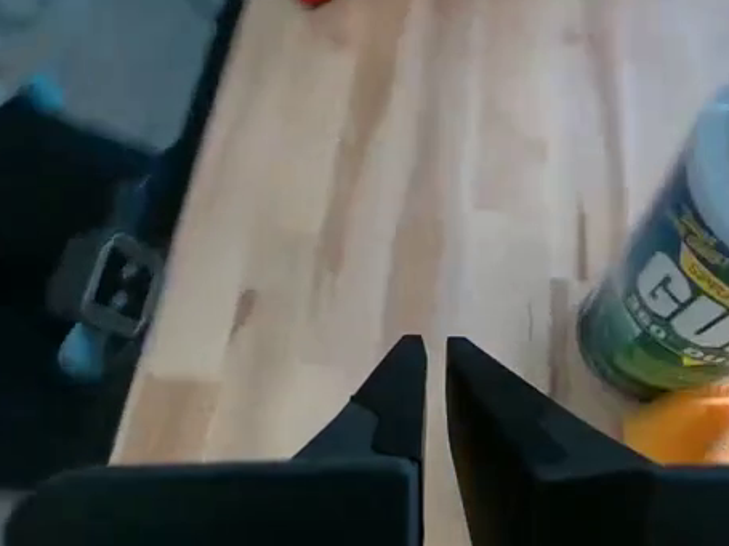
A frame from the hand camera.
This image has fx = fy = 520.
**Question:** What is the distance between the camera and the point at (x=95, y=362)? Report lengths in meters. Round it.
**Answer:** 0.31

**Question:** Estimate depth: the point at (x=696, y=220). Report lengths in meters. Round it.
**Answer:** 0.14

**Question:** Is the point at (x=526, y=356) in excess of 0.6m from the lens?
**Answer:** no

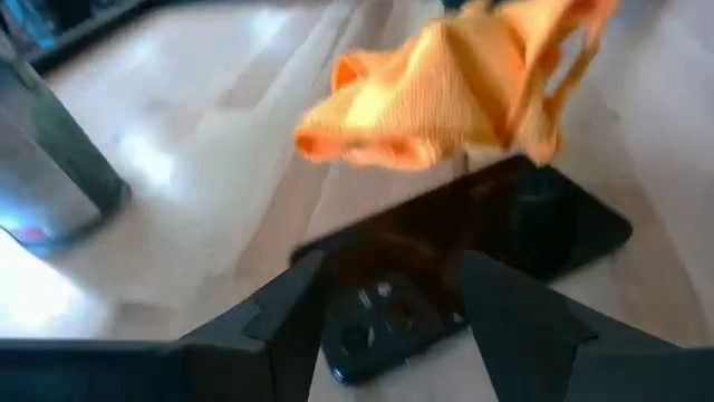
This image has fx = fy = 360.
**Question:** What is the distance between the camera and the point at (x=540, y=188)? Report lengths in meters. Round it.
**Answer:** 0.20

**Question:** Estimate depth: the point at (x=378, y=136). Report lengths in meters. Round it.
**Answer:** 0.14

**Question:** Is the point at (x=80, y=305) in excess of 0.4m from the lens?
**Answer:** no

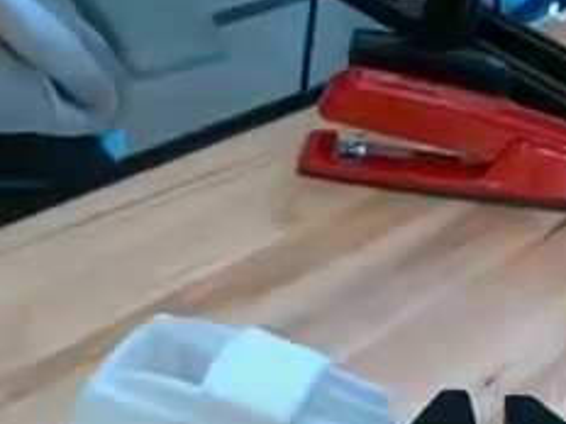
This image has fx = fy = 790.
**Question:** What is the distance between the camera and the point at (x=23, y=132)? Report lengths in meters. Round it.
**Answer:** 0.52

**Question:** Estimate depth: the point at (x=91, y=113). Report lengths in meters. Round it.
**Answer:** 0.54

**Question:** Is the point at (x=474, y=113) in excess of 0.7m from the lens?
**Answer:** no

